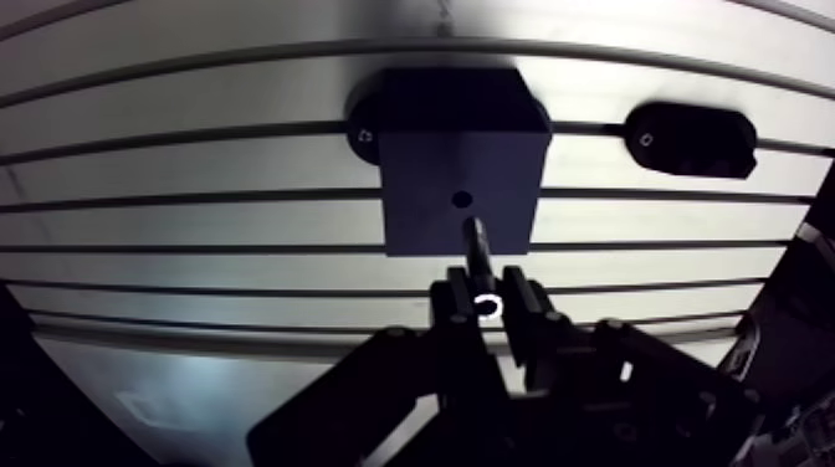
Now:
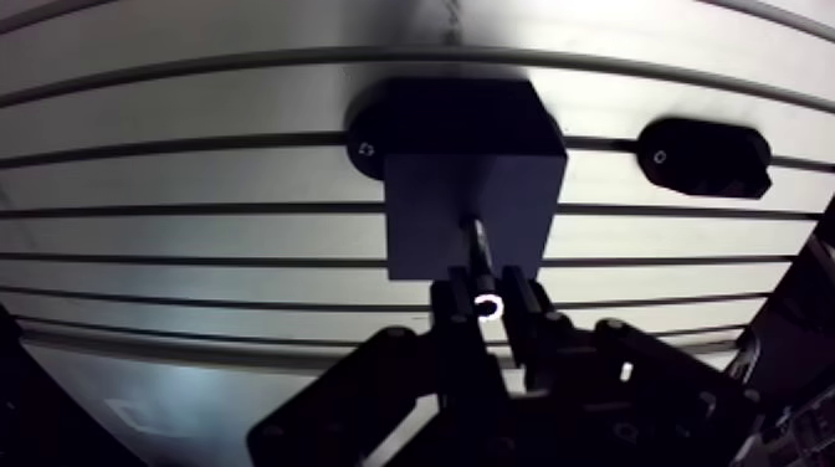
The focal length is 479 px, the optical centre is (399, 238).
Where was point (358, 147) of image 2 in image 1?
[357, 134]
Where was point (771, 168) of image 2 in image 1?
[757, 150]
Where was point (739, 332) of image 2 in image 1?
[738, 319]
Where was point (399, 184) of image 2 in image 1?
[394, 167]
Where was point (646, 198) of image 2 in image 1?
[635, 181]
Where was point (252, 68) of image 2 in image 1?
[256, 62]
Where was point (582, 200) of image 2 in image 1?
[571, 184]
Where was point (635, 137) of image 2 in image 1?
[622, 121]
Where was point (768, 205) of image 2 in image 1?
[758, 187]
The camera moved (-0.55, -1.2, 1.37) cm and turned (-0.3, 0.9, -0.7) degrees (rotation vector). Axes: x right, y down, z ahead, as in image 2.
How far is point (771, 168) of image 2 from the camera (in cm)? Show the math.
Same point in image 1: (757, 150)
Lens distortion: too large to triangulate
Depth ≈ 26.0 cm
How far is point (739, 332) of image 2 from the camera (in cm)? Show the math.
Same point in image 1: (738, 319)
Lens distortion: too large to triangulate
Depth ≈ 39.7 cm
